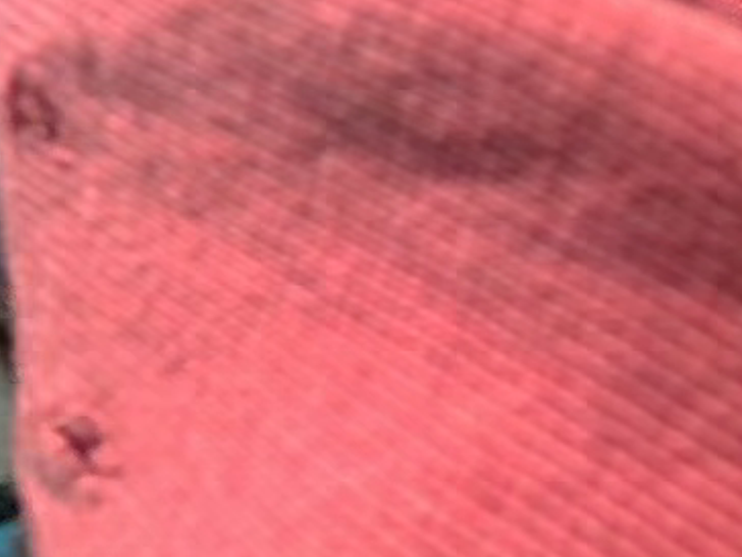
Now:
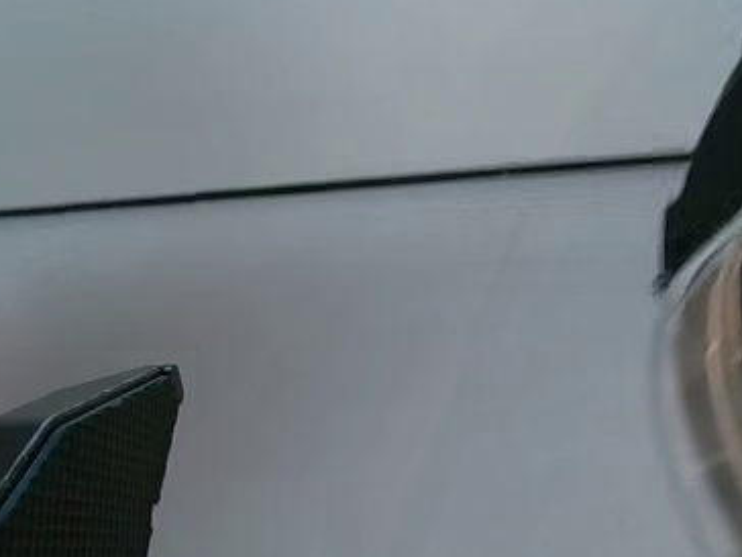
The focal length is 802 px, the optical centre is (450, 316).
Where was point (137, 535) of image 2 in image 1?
on the gripper
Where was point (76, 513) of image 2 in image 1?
on the gripper
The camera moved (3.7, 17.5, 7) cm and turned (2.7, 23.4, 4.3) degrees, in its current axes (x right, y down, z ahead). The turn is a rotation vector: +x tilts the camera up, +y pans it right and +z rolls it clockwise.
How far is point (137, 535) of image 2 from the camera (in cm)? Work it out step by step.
Match in image 1: it moves with the camera, so can't triangulate
Estimated depth ≈ 9.2 cm
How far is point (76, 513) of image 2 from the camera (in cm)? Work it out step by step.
Match in image 1: it moves with the camera, so can't triangulate
Estimated depth ≈ 8.0 cm
